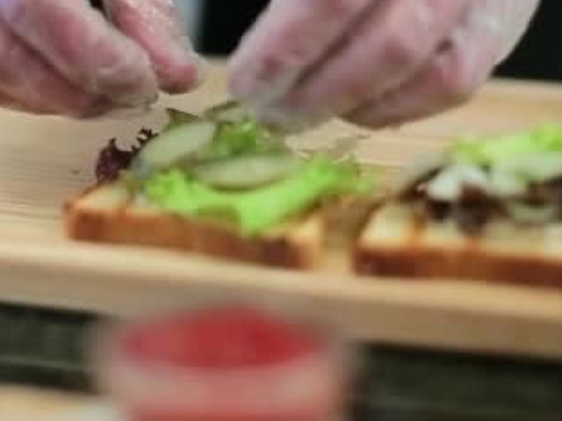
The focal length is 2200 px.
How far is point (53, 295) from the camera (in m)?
0.827
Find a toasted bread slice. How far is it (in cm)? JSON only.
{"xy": [498, 252], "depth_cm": 80.1}
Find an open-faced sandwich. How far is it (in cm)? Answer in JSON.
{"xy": [220, 193], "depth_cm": 84.3}
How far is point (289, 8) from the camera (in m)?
0.815
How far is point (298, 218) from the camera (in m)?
0.837
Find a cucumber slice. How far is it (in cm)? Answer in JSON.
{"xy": [245, 170], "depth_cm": 84.6}
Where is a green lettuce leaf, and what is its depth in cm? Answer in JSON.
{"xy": [260, 198], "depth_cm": 83.3}
